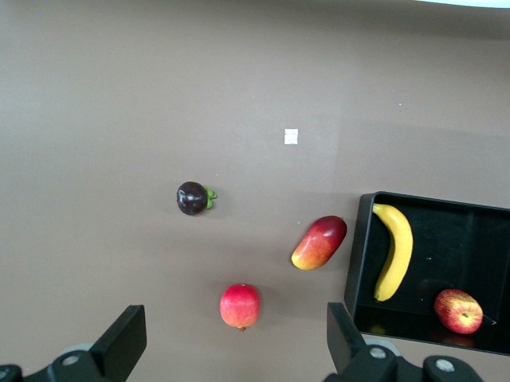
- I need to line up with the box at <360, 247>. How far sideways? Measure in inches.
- 7.4 inches right
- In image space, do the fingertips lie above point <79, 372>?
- yes
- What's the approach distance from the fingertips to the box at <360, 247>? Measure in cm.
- 36.8 centimeters
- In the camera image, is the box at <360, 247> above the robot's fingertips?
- yes
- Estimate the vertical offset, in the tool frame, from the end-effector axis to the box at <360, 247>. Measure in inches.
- 2.5 inches down
